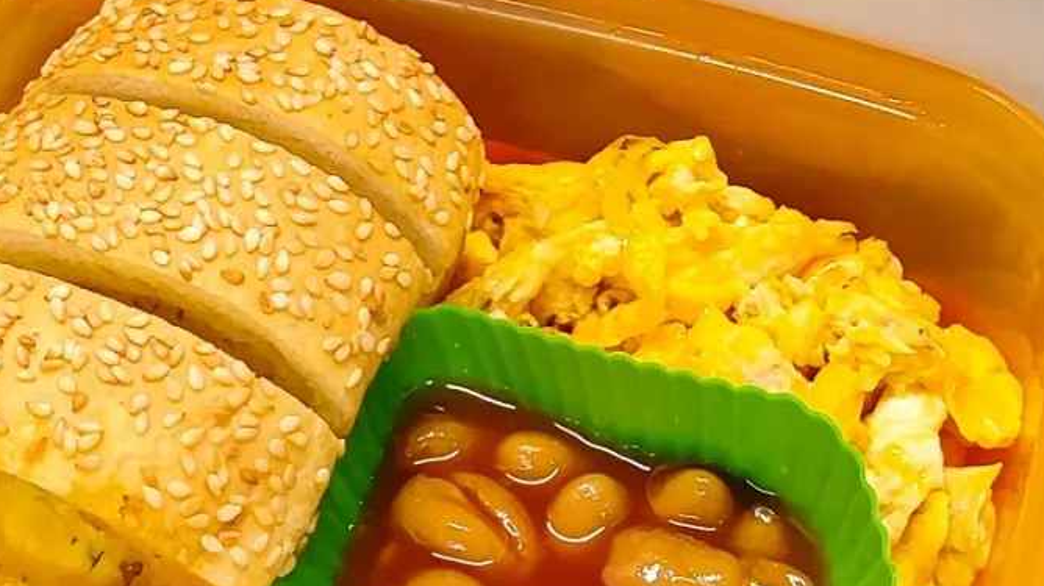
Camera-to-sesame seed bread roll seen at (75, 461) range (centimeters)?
24
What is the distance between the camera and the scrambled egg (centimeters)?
27
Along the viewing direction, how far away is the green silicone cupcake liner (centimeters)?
27
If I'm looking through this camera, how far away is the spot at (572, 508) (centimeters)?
26
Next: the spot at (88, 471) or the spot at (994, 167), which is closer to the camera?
spot at (88, 471)
